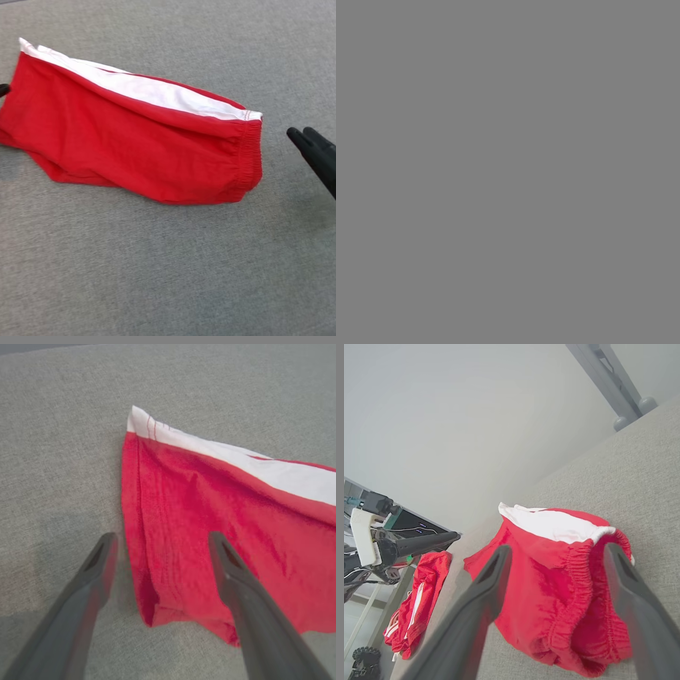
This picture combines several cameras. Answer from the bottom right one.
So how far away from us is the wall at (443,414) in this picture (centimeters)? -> That's 69.6 centimeters.
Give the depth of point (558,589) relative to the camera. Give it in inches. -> The depth is 6.8 inches.
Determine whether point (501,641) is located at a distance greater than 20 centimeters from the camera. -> yes
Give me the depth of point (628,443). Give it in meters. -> Its depth is about 0.285 meters.
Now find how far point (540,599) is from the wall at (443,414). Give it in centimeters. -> 66.4 centimeters or so.
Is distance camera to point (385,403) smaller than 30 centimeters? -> no
